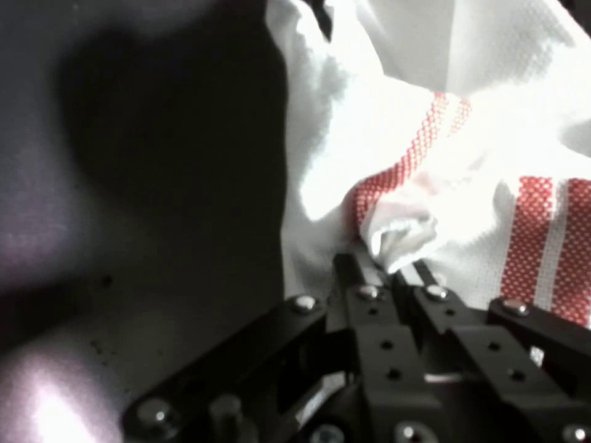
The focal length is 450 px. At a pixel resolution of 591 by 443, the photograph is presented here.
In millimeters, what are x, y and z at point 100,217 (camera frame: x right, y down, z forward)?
(-80, -2, 183)

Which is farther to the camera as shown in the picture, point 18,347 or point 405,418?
point 18,347

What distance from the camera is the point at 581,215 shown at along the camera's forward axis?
157mm

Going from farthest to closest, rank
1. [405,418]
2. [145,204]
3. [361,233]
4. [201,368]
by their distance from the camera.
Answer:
[145,204], [361,233], [201,368], [405,418]

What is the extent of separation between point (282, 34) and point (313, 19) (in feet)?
0.04

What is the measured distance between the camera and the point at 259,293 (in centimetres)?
18.6

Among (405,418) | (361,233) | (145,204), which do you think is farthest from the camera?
(145,204)

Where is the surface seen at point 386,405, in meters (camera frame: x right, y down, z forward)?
(0.016, 0.032, 0.078)

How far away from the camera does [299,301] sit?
0.397 ft

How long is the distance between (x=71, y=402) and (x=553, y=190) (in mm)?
205

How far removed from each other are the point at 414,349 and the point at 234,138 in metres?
0.11

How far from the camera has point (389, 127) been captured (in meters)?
0.16

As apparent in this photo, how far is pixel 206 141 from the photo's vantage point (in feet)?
0.57

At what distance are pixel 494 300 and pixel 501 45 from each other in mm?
97

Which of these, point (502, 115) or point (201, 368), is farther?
point (502, 115)

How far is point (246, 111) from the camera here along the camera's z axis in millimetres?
172

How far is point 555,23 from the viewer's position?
0.16 meters

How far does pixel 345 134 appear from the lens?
15.5 cm

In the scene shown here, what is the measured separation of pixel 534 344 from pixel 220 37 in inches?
5.61

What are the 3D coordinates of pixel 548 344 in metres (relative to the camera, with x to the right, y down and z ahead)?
(0.062, 0.030, 0.111)

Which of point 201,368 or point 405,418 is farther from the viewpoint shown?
point 201,368

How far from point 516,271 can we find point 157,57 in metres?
0.15

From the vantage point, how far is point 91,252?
185 mm
